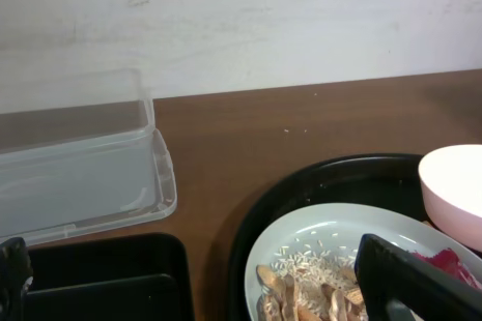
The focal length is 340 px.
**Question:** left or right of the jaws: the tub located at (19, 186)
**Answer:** left

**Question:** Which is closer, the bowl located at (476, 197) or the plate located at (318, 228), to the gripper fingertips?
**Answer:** the plate

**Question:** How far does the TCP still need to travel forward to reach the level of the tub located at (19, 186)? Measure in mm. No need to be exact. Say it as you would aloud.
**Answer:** one hundred eighty-three millimetres

